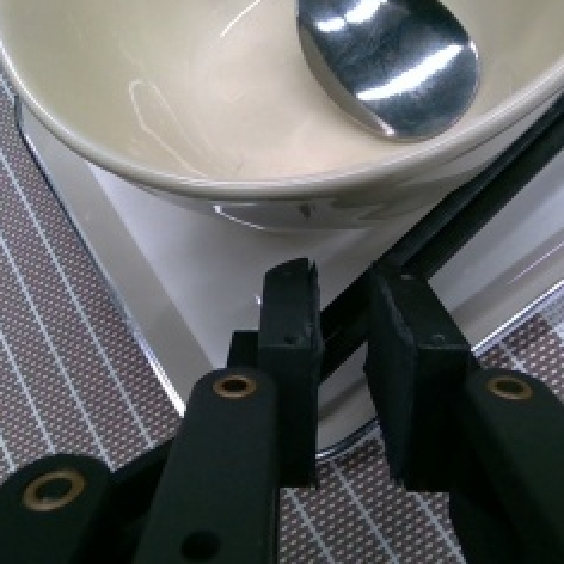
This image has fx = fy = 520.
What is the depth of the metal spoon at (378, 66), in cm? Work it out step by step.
Actual span: about 4.1 cm
Edge pixels: (311, 66), (479, 66)
Span in the image = 479 - 311 = 168 px
Depth = focal length * actual span / span in the image = 520 * 4.1 / 168 = 12.7 cm
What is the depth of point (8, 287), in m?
0.16
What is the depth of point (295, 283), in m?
0.10
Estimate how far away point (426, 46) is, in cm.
12.2
